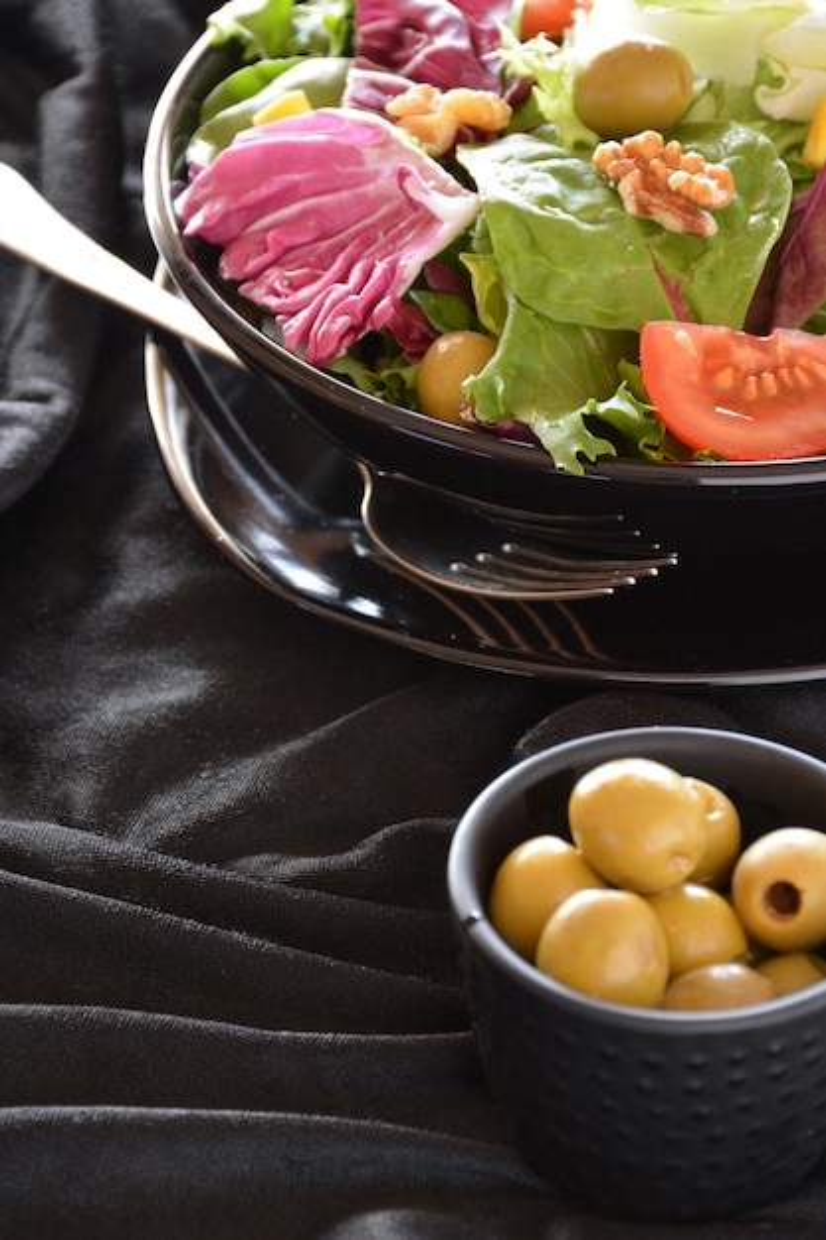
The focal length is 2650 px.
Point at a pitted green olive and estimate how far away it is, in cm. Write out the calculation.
Location: (632, 88)
Edges: (575, 102), (692, 74)
Size in the image = √((692 − 575)² + (102 − 74)²) = 120 px
Actual size ≈ 2.5 cm
Distance = focal length × actual size ÷ size in the image = 2650 × 2.5 ÷ 120 = 55.2 cm
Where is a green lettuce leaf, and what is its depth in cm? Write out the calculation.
Location: (617, 246)
Edges: (486, 222), (775, 238)
Size in the image = √((775 − 486)² + (238 − 222)²) = 289 px
Actual size ≈ 5.9 cm
Distance = focal length × actual size ÷ size in the image = 2650 × 5.9 ÷ 289 = 54.1 cm
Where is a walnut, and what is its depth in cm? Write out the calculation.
Location: (666, 183)
Edges: (597, 147), (720, 208)
Size in the image = √((720 − 597)² + (208 − 147)²) = 137 px
Actual size ≈ 2.8 cm
Distance = focal length × actual size ÷ size in the image = 2650 × 2.8 ÷ 137 = 54.2 cm
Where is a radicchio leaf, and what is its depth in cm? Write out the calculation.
Location: (323, 220)
Edges: (181, 220), (466, 224)
Size in the image = √((466 − 181)² + (224 − 220)²) = 285 px
Actual size ≈ 6.1 cm
Distance = focal length × actual size ÷ size in the image = 2650 × 6.1 ÷ 285 = 56.7 cm
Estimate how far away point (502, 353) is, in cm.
53.7
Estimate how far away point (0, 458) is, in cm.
59.2
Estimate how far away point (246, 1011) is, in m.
0.483
